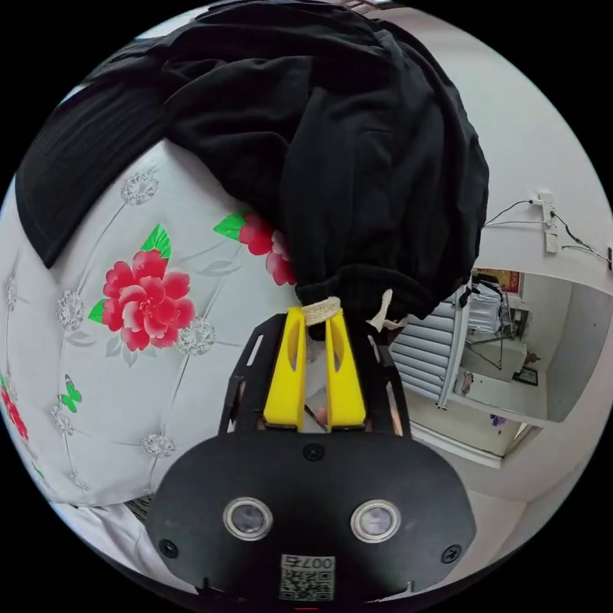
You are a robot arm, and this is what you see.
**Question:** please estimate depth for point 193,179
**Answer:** Roughly 0.127 m.

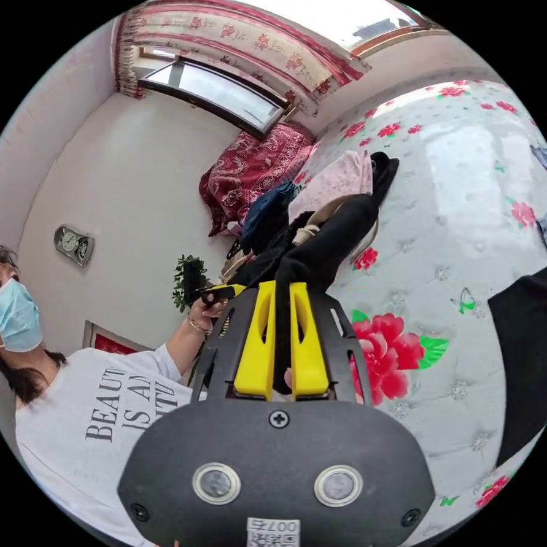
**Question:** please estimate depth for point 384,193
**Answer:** Roughly 0.505 m.

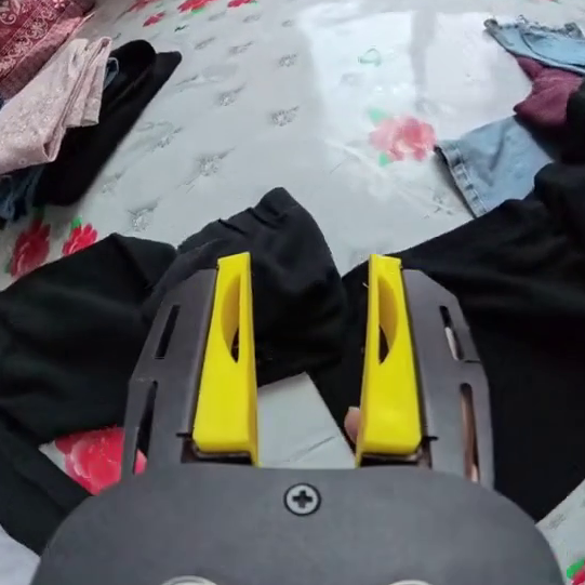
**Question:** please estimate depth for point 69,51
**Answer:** Roughly 0.344 m.

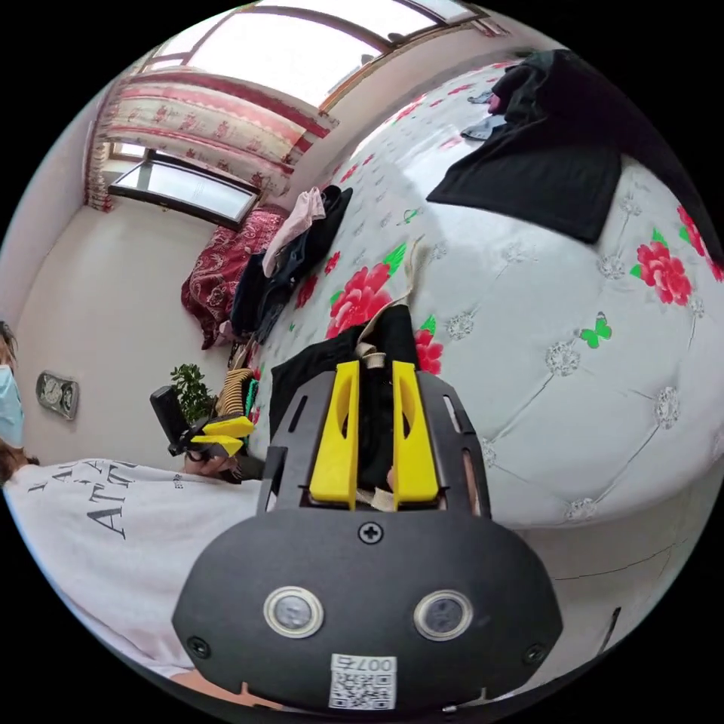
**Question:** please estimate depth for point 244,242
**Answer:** Roughly 1.428 m.

